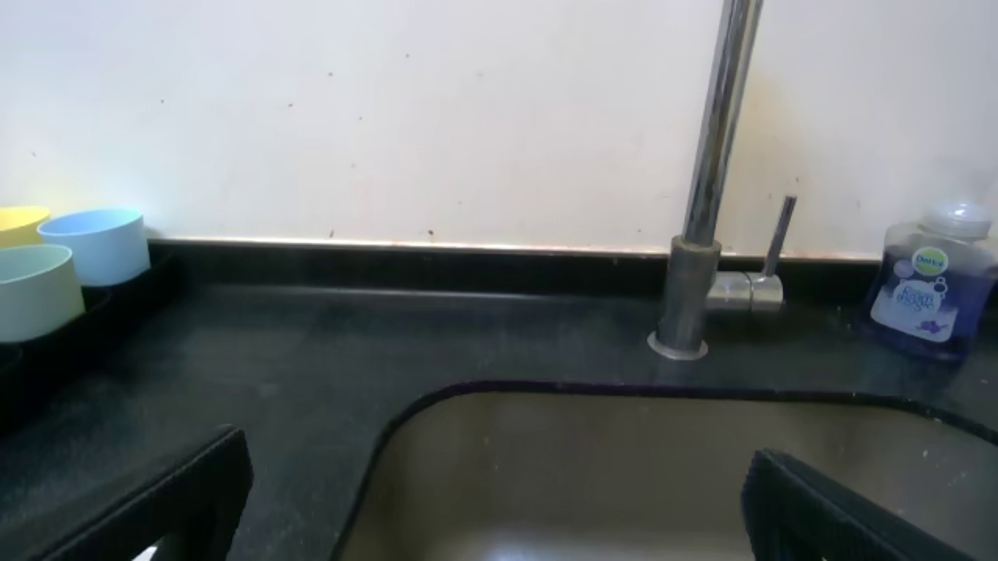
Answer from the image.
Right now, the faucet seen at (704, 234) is 32.7 cm from the gripper tips.
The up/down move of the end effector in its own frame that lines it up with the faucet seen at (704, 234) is 6.9 cm down.
